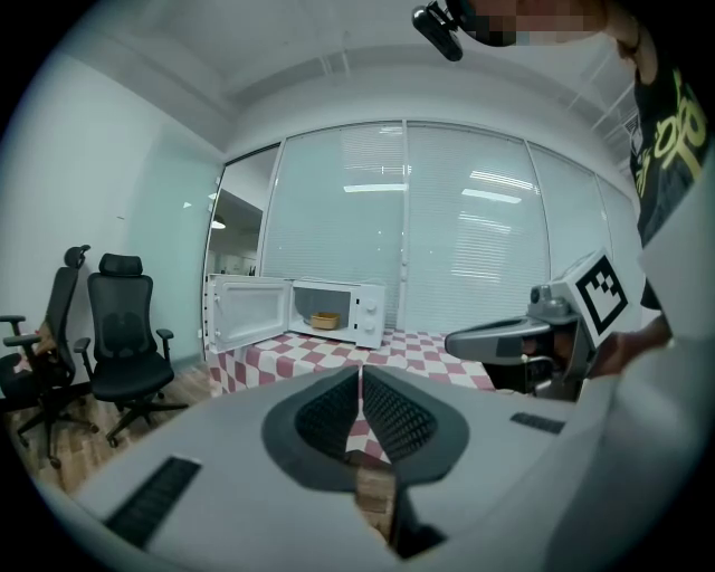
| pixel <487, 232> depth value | 36.8 inches. |
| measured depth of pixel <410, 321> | 39.8 inches. |
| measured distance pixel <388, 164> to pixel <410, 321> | 43.4 inches. |
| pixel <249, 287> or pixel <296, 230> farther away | Pixel <296, 230>. |
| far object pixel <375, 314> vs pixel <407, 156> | Pixel <407, 156>. |
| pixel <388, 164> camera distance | 41.7 inches. |
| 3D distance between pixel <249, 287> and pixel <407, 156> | 50.9 inches. |
